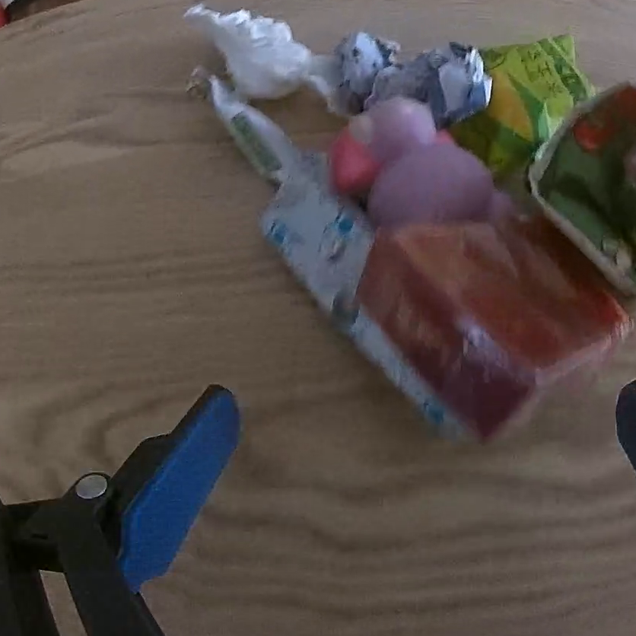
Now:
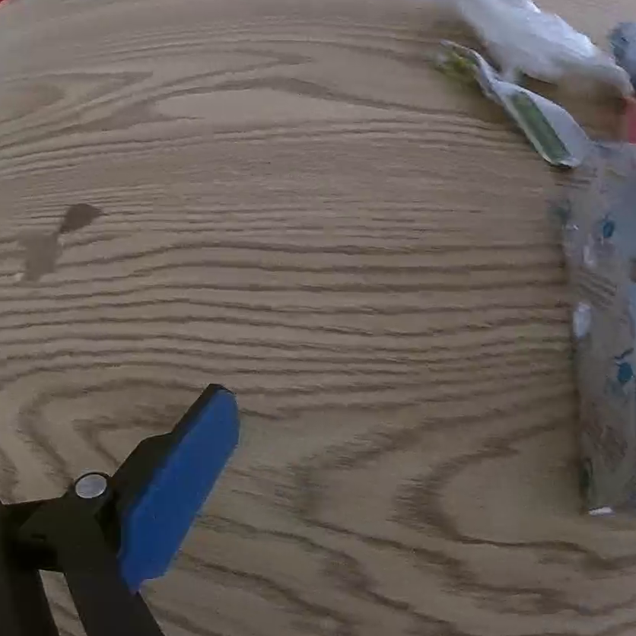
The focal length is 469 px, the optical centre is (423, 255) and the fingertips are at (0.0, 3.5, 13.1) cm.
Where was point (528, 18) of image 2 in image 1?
[252, 44]
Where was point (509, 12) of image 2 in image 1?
[241, 40]
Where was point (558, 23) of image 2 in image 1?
[272, 45]
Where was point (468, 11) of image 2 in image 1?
[223, 44]
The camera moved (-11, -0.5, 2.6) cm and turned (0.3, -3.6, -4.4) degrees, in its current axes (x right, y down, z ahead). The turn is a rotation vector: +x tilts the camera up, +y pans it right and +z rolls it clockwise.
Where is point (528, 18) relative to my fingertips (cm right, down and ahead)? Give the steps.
Match in image 1: (252, 44)
Lens distortion: too large to triangulate
Depth ≈ 19.0 cm
Right of the camera ≈ 4.8 cm
Down from the camera ≈ -10.8 cm
From the fingertips = (right, down, depth) - fingertips = (4.8, -10.8, 19.0) - (0.0, 3.5, 13.1) = (4.8, -14.3, 5.9) cm
Would closing now pinch that exact spot? no
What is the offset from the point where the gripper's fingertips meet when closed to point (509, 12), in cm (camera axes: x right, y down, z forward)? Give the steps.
Match in image 1: (241, 40)
Lens distortion: too large to triangulate
Depth ≈ 19.3 cm
Right of the camera ≈ 4.0 cm
Down from the camera ≈ -11.2 cm
From the fingertips = (right, down, depth) - fingertips = (4.0, -11.2, 19.3) - (0.0, 3.5, 13.1) = (4.0, -14.7, 6.2) cm
Would closing now pinch that exact spot? no
